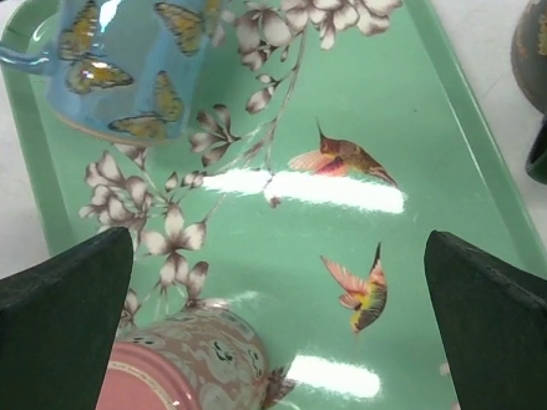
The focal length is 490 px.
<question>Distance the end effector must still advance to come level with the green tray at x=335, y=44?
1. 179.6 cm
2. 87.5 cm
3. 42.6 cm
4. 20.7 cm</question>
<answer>4</answer>
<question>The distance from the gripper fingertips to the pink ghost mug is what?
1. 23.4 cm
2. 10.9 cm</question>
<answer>2</answer>
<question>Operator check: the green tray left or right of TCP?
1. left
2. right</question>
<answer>2</answer>
